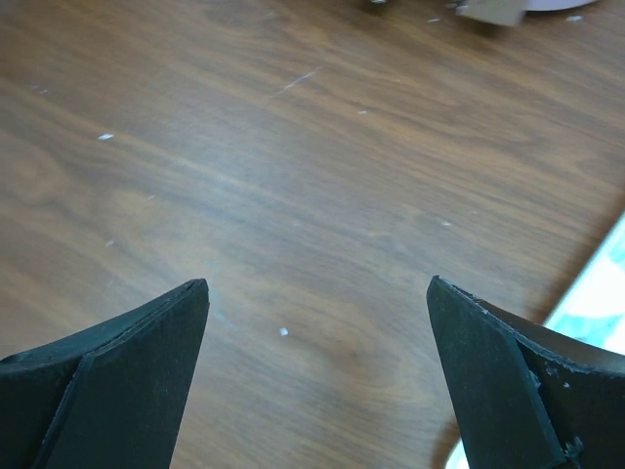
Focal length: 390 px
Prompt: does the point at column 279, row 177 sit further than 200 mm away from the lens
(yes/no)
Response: yes

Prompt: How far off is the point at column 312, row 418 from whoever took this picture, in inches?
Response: 10.3 in

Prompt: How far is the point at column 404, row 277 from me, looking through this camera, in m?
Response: 0.273 m

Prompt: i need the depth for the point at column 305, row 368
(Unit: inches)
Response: 10.5 in

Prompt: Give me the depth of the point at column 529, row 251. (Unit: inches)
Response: 10.6 in

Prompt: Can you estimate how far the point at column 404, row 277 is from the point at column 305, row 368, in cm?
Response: 9.5 cm

